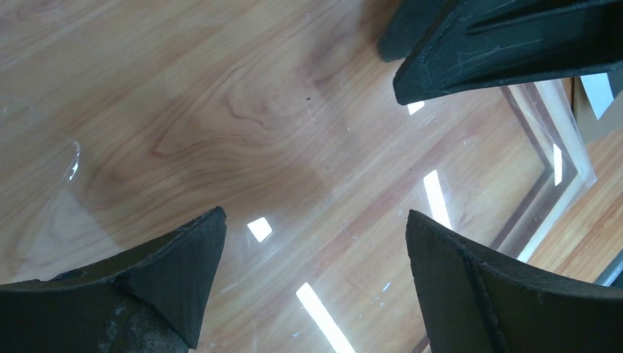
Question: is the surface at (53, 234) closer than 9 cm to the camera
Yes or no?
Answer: No

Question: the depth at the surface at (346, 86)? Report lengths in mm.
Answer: 179 mm

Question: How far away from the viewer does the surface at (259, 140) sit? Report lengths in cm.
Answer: 16.6 cm

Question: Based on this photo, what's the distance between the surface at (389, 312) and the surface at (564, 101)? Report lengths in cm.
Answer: 22.0 cm

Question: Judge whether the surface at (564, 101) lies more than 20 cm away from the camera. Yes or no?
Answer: Yes

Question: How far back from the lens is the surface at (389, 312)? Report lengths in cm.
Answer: 23.1 cm

